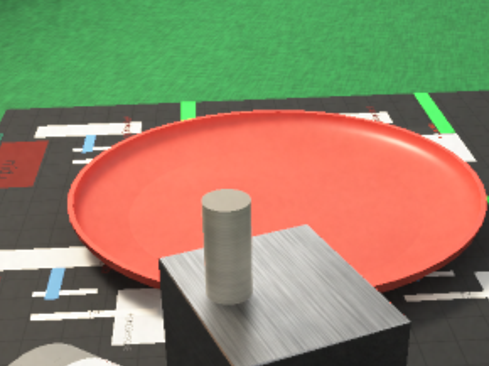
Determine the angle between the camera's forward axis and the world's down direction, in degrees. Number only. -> 64
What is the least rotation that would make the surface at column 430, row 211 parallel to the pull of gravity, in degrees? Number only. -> 79
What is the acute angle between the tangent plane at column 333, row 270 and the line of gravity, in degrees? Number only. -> 90
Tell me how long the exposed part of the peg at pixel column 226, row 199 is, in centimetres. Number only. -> 4
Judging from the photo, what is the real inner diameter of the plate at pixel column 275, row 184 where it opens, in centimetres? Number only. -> 22
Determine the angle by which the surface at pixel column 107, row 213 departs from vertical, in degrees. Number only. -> 75
